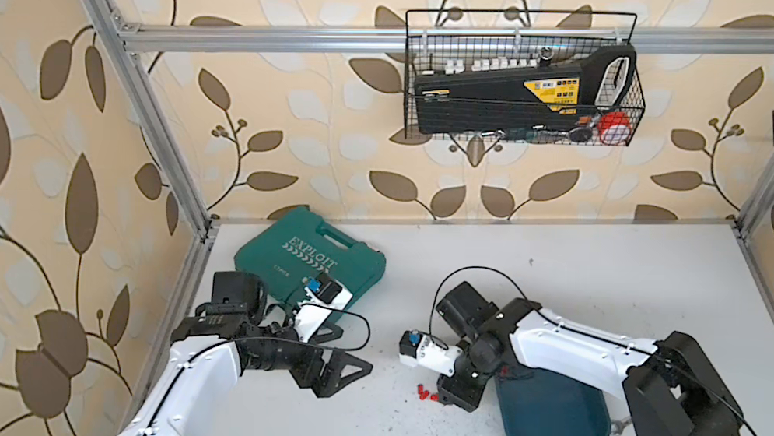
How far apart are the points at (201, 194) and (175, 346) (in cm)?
70.6
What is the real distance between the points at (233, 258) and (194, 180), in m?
0.217
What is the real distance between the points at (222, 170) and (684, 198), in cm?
96.1
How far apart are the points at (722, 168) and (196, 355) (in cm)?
104.4
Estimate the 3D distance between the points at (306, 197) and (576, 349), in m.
0.760
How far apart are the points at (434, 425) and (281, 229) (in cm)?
50.8
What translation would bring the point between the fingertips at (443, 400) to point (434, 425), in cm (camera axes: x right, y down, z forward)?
-1.4, 4.0, -0.6
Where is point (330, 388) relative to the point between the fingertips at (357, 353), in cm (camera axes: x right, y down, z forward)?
-2.3, 3.5, -9.3
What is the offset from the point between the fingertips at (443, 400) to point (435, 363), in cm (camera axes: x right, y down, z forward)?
-1.2, -7.3, -8.6
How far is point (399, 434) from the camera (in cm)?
93.6
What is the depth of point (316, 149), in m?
1.120
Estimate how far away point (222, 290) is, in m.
0.706
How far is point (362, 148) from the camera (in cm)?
112.2
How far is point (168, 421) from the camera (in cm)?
49.1
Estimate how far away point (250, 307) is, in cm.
72.7
